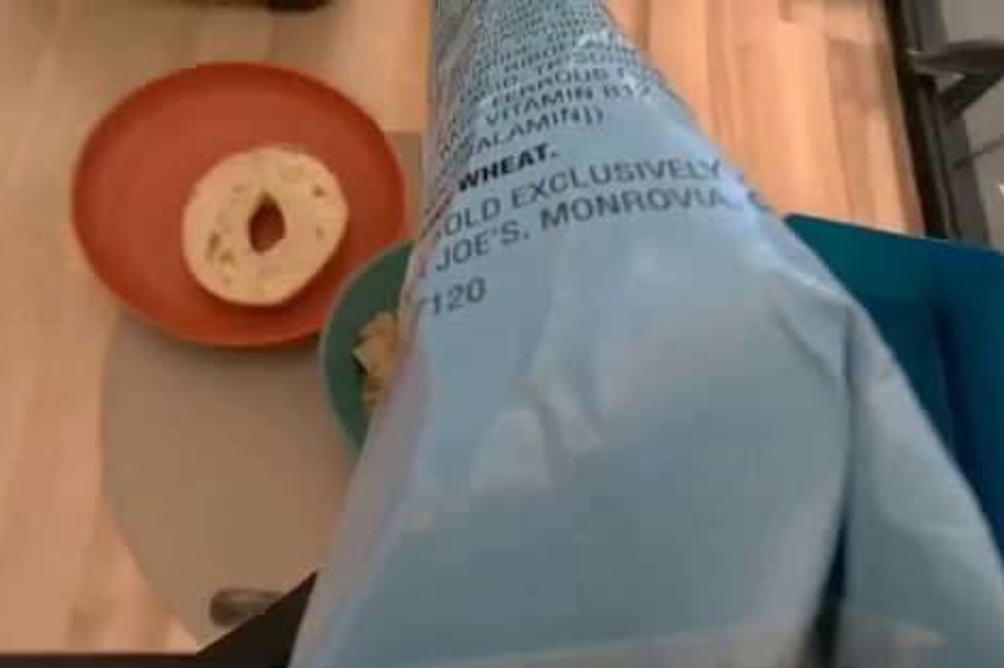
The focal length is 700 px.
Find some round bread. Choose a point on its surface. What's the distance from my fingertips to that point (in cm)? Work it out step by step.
Where the fingertips would meet: pixel (530, 507), depth ≈ 10.9 cm
Round bread: pixel (253, 278), depth ≈ 41.7 cm
Forward = object depth - fingertip depth = 41.7 - 10.9 = 30.8 cm
Right of the fingertips ≈ -13.7 cm
Down from the fingertips ≈ -8.5 cm
Distance = √(forward² + right² + down²) = √(30.8² + (-13.7)² + (-8.5)²) = 34.8 cm
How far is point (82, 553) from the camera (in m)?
0.38
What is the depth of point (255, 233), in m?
0.43
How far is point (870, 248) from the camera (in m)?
0.47
